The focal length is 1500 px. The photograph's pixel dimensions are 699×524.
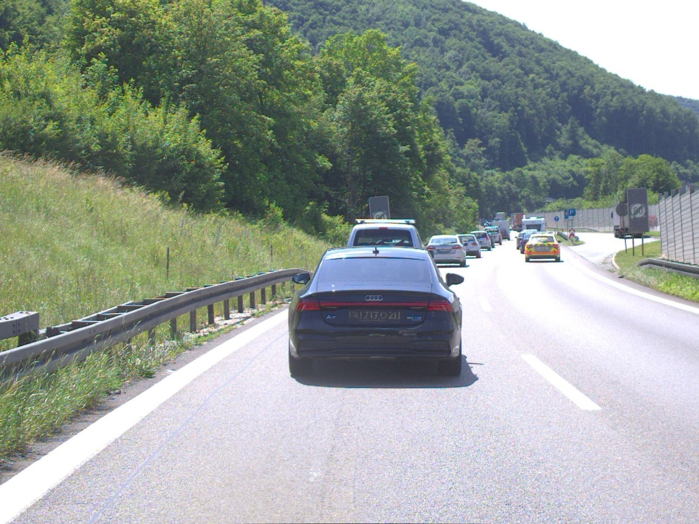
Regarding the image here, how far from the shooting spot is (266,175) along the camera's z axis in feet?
251

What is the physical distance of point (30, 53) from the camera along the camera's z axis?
6463cm

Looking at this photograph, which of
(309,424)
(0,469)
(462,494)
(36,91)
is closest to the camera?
(462,494)

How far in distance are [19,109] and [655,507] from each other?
2128 inches

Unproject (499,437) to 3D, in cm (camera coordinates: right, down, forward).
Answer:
(115, 134, 1154)

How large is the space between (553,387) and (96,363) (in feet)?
15.7

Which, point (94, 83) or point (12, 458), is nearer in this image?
point (12, 458)

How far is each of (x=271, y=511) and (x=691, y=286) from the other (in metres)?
30.8

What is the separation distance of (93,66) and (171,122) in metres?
14.3

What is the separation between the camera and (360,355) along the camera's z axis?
15.2m

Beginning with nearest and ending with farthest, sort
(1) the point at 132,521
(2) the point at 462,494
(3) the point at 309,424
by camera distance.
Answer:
(1) the point at 132,521 < (2) the point at 462,494 < (3) the point at 309,424

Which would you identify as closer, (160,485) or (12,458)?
(160,485)

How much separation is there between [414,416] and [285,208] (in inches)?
2605

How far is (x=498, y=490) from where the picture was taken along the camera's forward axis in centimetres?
918

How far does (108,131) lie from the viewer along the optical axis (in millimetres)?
65054

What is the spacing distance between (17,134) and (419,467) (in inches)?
2042

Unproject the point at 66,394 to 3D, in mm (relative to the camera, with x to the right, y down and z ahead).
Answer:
(-2150, 1000, 11368)

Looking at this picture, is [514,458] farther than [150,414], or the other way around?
[150,414]

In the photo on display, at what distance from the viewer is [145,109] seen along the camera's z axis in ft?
219

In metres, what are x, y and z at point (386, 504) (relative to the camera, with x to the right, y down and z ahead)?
(0.21, 1.38, 8.62)

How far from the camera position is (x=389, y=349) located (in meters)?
15.2

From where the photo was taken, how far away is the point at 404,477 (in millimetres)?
9658

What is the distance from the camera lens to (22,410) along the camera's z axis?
10.1m
